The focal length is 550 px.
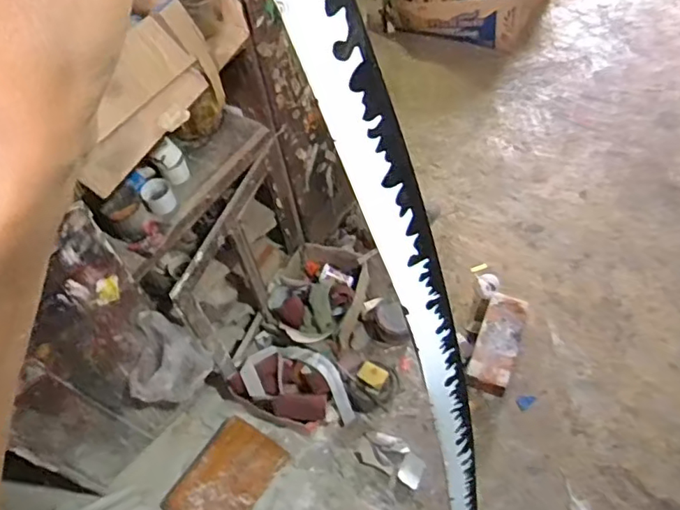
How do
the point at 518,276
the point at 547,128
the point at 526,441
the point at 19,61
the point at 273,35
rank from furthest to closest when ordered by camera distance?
1. the point at 547,128
2. the point at 518,276
3. the point at 526,441
4. the point at 273,35
5. the point at 19,61

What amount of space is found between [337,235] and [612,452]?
1.089 m

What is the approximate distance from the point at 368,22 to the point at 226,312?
179.9cm

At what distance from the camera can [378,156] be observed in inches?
9.01

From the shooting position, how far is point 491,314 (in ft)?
5.545

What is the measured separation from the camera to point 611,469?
1.551m

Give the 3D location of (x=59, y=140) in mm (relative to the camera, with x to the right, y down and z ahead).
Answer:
(-66, -27, 129)

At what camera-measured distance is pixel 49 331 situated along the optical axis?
102.6 cm

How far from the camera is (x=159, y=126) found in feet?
3.464

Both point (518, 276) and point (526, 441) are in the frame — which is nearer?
point (526, 441)

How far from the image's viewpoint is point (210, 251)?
127.1 cm

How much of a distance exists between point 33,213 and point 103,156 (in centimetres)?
99.0

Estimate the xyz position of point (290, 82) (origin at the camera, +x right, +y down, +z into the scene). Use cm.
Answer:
(-12.5, -43.8, 138.6)

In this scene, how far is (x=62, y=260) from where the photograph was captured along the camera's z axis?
951mm

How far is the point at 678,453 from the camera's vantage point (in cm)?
161.4

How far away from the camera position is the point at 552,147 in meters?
2.247

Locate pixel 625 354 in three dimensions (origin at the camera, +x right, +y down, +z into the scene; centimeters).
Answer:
(92.5, 32.3, 176.9)

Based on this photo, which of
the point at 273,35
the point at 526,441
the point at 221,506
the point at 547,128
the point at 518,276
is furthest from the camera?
the point at 547,128

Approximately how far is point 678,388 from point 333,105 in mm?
1928

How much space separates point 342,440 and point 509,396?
1.678ft

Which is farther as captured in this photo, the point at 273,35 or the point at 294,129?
the point at 294,129

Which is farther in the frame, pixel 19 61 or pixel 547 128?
pixel 547 128

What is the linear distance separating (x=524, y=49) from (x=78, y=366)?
7.805 feet
